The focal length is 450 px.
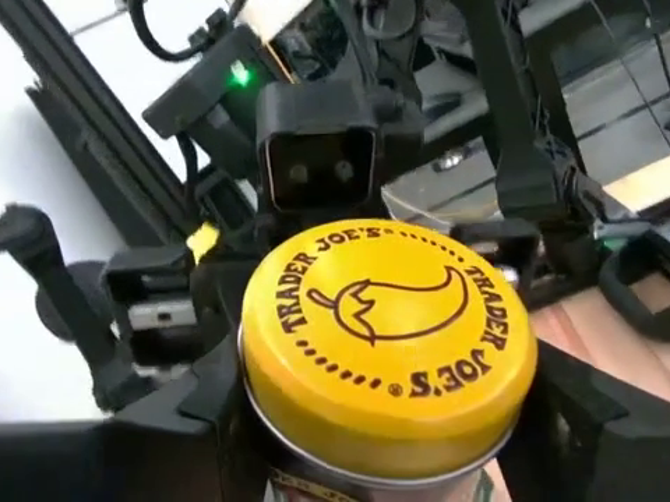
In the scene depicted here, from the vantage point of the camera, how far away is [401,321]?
0.244 feet

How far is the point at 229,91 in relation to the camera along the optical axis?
231mm

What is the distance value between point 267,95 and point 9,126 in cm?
280.9

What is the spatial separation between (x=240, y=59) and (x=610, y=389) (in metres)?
0.222

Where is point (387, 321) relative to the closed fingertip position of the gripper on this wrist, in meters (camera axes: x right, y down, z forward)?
(-0.002, -0.007, -0.035)

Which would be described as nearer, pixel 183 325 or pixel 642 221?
pixel 183 325

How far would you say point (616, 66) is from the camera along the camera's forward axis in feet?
9.618

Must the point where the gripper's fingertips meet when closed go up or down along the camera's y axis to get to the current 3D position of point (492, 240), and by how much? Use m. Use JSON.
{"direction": "up", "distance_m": 0.024}

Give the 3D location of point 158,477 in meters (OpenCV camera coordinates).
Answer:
(-0.017, 0.022, 0.044)

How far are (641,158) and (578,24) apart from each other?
5.400ft

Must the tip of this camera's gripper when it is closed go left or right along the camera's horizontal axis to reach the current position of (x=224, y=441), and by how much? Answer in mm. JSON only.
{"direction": "left", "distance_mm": 26}

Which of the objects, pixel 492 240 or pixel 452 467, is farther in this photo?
pixel 492 240

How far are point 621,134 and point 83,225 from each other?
292.1 centimetres

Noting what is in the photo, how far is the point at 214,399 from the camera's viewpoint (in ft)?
0.208

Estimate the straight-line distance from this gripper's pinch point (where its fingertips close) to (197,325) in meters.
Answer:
0.114

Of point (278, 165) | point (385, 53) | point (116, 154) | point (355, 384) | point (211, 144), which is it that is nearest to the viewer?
point (355, 384)

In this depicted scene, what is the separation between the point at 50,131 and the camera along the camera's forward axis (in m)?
2.487

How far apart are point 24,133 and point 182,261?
280.4 centimetres

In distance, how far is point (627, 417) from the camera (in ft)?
0.191

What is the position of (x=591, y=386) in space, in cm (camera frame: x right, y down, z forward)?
(3.9, 2.1, 6.7)

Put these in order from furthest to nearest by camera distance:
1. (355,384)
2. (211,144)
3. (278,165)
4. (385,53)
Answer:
(385,53) > (211,144) > (278,165) > (355,384)

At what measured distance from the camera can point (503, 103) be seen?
1.478 ft

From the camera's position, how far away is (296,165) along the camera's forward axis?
18.6cm

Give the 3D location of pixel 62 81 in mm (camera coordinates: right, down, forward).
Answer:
(-258, -160, 424)

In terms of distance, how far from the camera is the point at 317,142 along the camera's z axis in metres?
0.179

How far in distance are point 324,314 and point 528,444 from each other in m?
0.041
